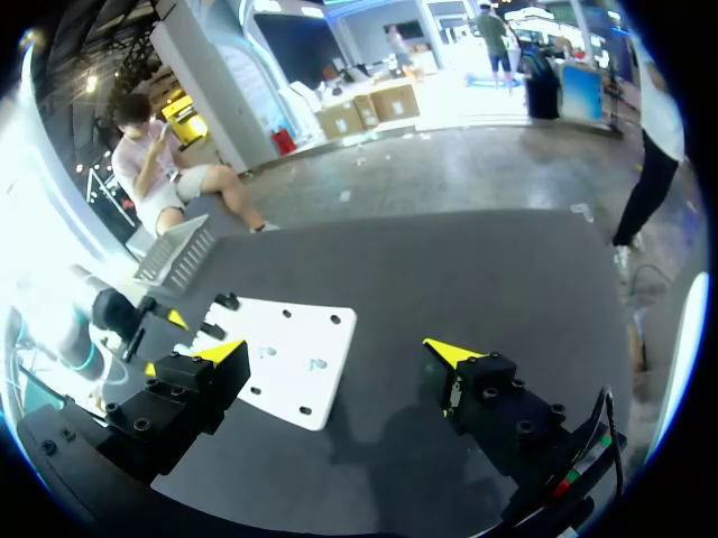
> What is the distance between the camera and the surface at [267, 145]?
2946 mm.
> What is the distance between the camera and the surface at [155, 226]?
852 mm.
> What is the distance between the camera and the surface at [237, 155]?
3014 mm.
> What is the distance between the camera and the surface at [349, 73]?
3178 mm.
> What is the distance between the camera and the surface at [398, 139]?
2431 mm.
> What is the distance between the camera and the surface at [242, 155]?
3046 mm.
